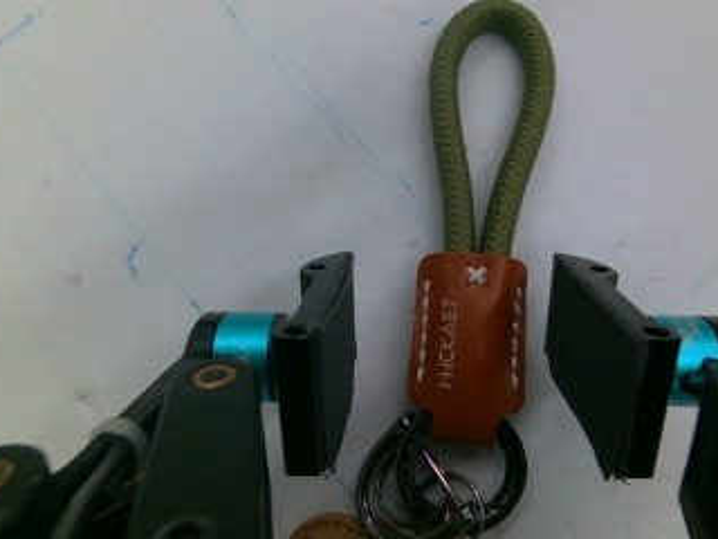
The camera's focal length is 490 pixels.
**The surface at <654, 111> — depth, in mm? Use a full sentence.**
Relative to the camera, the surface at <654, 111> sits at a depth of 112 millimeters.

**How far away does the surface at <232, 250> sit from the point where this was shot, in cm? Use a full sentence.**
The surface at <232, 250> sits 11.5 centimeters from the camera.

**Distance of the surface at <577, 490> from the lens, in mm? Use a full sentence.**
The range from the camera to the surface at <577, 490> is 99 millimeters.

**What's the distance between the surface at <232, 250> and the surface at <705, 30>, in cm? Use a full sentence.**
The estimated distance from the surface at <705, 30> to the surface at <232, 250> is 13.0 centimeters.

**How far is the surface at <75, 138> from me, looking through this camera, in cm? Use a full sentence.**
Seen from the camera, the surface at <75, 138> lies at a depth of 12.3 centimeters.

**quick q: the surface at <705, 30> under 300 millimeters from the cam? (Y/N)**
Y

